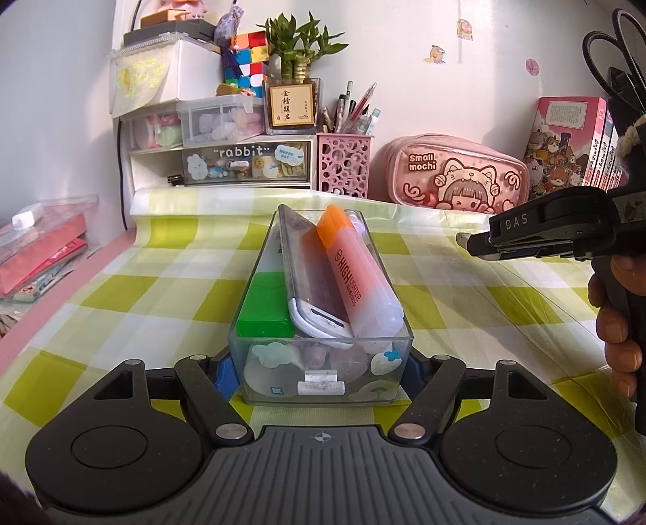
How far do you reckon the orange highlighter near <355, 279> is from pixel <219, 336>, in millimeters?
95 mm

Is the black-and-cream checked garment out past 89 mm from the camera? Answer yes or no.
can't see any black-and-cream checked garment

How far back from the green block near <265, 309> is pixel <472, 57> along the optical axis, in millimeters?
231 mm

In the actual world, pixel <181, 136> is how far from pixel <364, 83>, in millimeters?
274 mm

